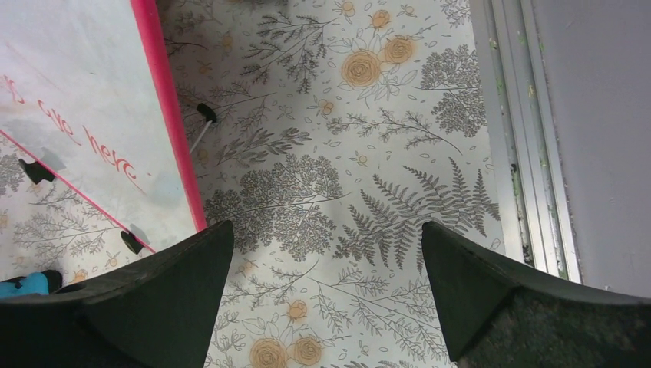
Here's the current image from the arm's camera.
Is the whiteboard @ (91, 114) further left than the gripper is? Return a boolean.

True

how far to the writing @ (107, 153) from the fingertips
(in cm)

~16.2 cm.

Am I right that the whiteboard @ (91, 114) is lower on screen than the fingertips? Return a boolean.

False.

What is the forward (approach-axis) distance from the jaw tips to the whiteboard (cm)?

~6.7 cm.

